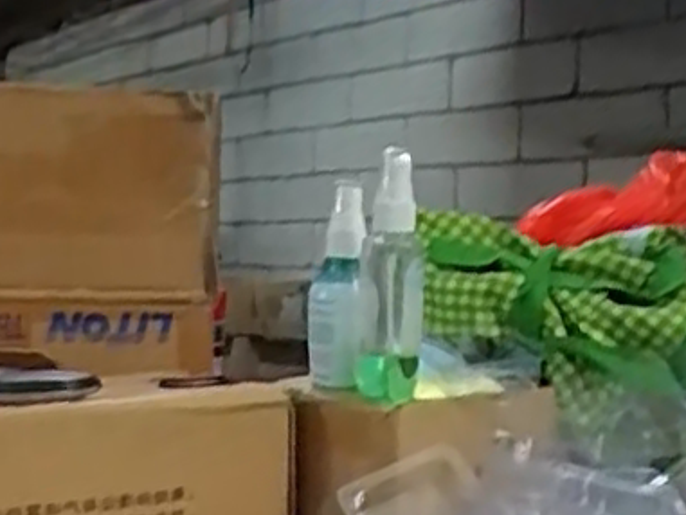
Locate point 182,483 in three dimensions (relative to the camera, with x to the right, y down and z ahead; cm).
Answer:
(-8.4, 11.8, 57.8)

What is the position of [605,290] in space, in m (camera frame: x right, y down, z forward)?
(0.163, 0.021, 0.707)

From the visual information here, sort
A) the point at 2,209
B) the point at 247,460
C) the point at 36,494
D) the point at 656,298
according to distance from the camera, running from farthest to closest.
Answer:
the point at 2,209, the point at 656,298, the point at 247,460, the point at 36,494

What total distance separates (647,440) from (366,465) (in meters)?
0.151

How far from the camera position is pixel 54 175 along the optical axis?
806mm

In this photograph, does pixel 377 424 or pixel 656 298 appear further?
pixel 656 298

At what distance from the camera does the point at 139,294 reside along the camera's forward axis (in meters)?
0.819

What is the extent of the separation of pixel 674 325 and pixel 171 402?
0.982 feet

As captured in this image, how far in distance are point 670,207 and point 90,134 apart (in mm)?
430

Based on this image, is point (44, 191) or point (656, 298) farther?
point (44, 191)

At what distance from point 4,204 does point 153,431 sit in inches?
11.39

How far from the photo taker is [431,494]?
0.599 metres

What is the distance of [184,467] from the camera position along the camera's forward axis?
0.578 meters

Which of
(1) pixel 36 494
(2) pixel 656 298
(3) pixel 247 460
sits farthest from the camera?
(2) pixel 656 298

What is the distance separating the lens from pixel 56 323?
0.783m

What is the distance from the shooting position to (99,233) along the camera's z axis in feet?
2.661

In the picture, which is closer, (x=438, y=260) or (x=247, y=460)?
(x=247, y=460)

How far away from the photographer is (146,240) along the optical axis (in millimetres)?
821

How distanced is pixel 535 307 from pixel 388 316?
11.0 cm

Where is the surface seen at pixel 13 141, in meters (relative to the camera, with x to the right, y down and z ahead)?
(-0.234, -0.083, 0.778)

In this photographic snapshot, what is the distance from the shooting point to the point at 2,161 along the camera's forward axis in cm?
77.9

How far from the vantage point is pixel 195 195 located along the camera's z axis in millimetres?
822

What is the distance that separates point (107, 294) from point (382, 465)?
308 mm
